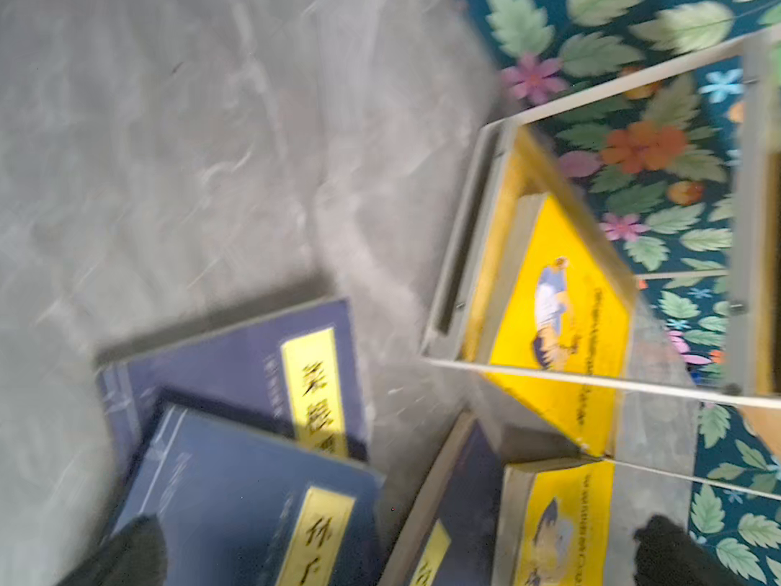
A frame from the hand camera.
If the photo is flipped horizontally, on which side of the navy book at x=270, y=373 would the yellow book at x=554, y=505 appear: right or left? Left.
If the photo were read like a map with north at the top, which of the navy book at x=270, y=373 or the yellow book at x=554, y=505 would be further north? The navy book.
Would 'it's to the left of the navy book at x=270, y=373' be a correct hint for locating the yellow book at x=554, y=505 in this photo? No.
